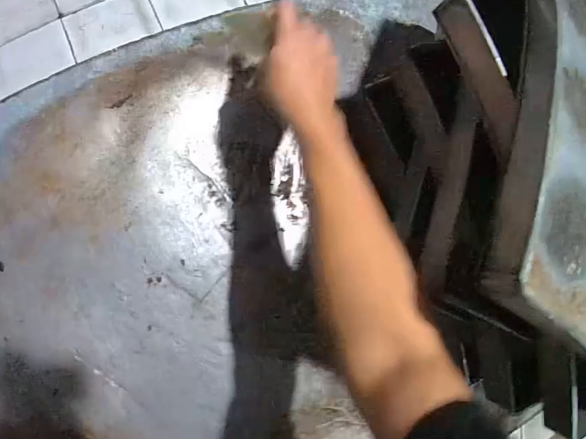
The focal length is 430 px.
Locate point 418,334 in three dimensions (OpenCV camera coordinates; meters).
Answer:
(0.098, 0.084, 0.310)

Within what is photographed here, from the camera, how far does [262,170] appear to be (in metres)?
0.564

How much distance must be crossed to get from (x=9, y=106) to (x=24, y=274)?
23.3 cm

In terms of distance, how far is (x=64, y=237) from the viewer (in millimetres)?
486

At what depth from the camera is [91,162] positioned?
0.501 metres

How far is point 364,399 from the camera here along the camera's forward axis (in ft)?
1.006

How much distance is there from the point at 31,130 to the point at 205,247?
0.282 m

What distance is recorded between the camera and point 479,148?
0.361 m

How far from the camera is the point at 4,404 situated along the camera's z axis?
0.445 metres

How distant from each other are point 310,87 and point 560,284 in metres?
0.292

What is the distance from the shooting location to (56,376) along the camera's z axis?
46.8 centimetres

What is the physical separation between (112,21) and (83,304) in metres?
1.099

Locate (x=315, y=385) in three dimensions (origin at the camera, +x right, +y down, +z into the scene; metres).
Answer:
(0.036, 0.226, 0.560)

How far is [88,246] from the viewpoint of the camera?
19.38 inches

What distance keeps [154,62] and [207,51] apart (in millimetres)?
74

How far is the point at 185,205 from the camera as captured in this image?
0.528m

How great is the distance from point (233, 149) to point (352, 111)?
0.189 meters

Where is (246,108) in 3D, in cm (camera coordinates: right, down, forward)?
(-5.7, -15.1, 56.3)
